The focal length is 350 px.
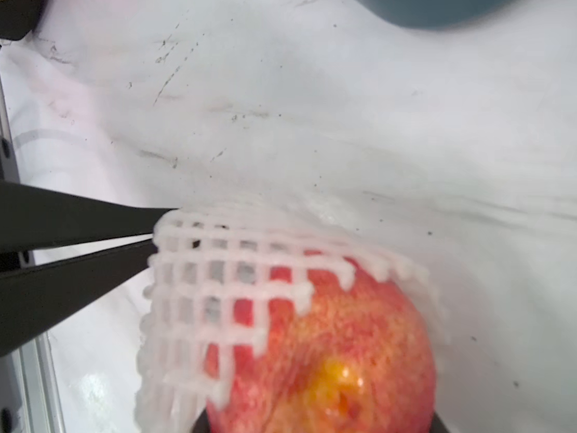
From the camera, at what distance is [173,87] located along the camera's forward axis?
0.22 m

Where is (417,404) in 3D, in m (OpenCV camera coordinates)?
(0.027, 0.036, 0.068)

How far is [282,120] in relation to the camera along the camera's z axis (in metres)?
0.16

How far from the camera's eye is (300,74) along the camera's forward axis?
0.16 meters

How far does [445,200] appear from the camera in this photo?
0.362 feet

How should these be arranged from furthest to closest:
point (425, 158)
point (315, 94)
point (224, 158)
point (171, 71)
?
1. point (171, 71)
2. point (224, 158)
3. point (315, 94)
4. point (425, 158)

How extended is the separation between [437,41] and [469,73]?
1.7 centimetres

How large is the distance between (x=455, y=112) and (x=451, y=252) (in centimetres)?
4.3

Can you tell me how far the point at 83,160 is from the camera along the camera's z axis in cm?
28.5

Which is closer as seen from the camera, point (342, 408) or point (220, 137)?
point (342, 408)

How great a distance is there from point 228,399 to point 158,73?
0.22 meters

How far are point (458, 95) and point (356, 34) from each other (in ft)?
0.17

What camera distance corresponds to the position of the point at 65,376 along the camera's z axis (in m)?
0.25

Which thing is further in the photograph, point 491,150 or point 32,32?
point 32,32

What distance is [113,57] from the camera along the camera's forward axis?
0.28 meters

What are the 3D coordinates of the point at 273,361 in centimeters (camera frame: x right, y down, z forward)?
(-0.3, 2.7, 7.0)

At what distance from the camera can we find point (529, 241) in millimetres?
94

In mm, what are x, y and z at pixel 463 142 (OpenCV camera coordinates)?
(57, -22, 109)

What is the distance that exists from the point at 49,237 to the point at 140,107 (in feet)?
0.53

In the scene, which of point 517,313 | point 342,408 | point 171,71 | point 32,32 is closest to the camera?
point 342,408

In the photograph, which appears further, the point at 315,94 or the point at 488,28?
the point at 315,94

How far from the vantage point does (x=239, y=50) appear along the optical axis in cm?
18.9

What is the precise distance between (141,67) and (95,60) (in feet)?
0.26
